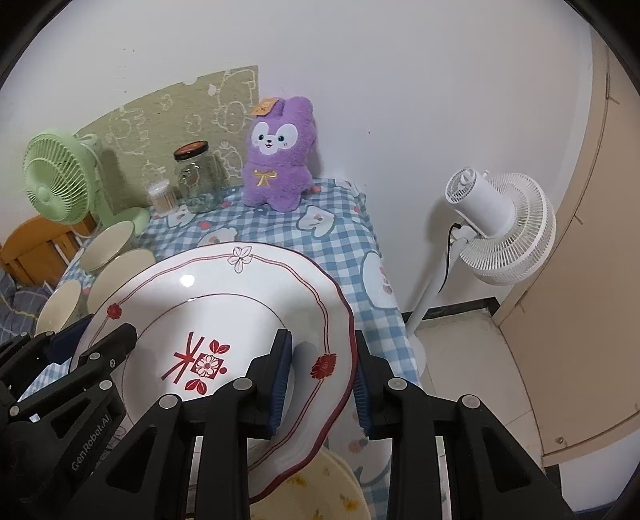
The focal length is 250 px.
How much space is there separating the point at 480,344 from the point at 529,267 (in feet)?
2.628

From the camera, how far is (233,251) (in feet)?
0.519

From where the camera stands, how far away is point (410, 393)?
72 millimetres

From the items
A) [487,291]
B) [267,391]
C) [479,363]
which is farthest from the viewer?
[487,291]

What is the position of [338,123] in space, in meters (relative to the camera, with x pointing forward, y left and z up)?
(0.449, -0.043, 0.320)

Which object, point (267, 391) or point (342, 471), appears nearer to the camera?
point (267, 391)

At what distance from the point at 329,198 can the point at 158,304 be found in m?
0.392

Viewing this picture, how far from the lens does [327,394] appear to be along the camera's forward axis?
0.093m

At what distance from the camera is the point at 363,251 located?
1.179ft

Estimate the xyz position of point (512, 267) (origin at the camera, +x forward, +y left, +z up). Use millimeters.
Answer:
(389, -399, 16)

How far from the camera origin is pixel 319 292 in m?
0.129

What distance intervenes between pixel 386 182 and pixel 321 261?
1.111 ft

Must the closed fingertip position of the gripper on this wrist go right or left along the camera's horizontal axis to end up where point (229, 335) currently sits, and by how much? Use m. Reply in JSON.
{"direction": "left", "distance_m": 0.054}

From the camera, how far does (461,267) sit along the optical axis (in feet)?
2.805

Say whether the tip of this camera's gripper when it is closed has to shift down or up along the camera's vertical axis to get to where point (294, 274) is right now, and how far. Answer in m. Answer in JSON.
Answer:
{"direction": "up", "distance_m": 0.037}

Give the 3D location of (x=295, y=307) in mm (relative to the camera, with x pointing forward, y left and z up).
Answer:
(133, 12, -17)

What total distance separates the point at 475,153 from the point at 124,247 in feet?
2.634

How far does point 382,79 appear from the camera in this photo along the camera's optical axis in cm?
37.4

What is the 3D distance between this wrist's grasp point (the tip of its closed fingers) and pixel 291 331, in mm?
17

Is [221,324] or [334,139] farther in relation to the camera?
[334,139]

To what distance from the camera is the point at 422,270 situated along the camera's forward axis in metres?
0.824

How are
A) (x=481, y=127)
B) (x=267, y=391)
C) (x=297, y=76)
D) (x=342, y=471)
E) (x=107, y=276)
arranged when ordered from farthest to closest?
1. (x=481, y=127)
2. (x=297, y=76)
3. (x=107, y=276)
4. (x=342, y=471)
5. (x=267, y=391)

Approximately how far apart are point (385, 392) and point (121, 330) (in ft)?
0.497

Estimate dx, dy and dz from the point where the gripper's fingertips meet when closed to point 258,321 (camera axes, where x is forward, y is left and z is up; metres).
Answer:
(0.012, 0.036, 0.009)

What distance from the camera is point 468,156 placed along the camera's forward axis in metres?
0.509

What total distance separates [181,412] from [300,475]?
0.140 metres

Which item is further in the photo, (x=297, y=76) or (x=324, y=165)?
(x=324, y=165)
